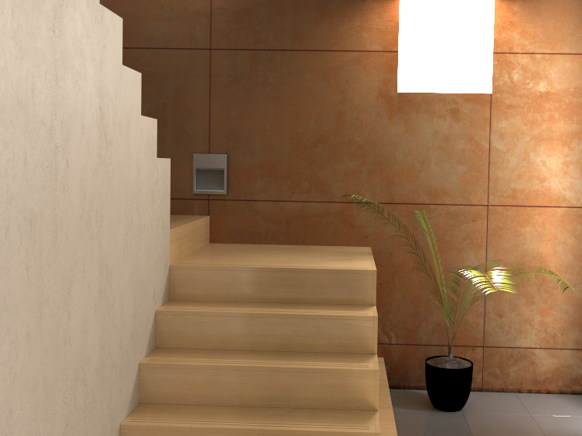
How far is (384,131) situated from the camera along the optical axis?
440 centimetres

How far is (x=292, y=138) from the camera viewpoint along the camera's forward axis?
4.45m

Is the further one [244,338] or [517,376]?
[517,376]

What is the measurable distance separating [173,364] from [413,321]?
1.92 m

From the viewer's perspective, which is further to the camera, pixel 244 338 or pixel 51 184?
pixel 244 338

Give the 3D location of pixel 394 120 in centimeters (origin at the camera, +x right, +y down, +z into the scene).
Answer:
(66, -63, 439)

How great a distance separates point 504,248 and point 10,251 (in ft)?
10.8

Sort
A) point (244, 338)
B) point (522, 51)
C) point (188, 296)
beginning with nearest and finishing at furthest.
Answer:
1. point (244, 338)
2. point (188, 296)
3. point (522, 51)

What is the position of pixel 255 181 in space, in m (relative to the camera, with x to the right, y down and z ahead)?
(-0.23, -0.24, 4.49)

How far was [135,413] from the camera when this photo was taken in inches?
117

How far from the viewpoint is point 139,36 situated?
448cm

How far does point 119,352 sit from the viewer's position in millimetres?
2814

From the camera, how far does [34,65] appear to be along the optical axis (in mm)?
1993

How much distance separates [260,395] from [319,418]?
11.5 inches

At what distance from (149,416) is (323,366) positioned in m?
0.76

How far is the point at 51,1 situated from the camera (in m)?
2.08

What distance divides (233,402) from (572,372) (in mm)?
2473

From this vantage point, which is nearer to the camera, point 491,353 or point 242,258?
point 242,258

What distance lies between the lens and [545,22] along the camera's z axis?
426 cm

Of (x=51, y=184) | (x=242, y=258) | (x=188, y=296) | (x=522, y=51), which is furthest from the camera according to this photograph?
(x=522, y=51)

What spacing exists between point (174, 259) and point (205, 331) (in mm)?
506

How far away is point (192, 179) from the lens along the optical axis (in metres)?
4.53

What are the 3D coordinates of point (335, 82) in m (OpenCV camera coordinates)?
(0.28, -0.87, 4.40)
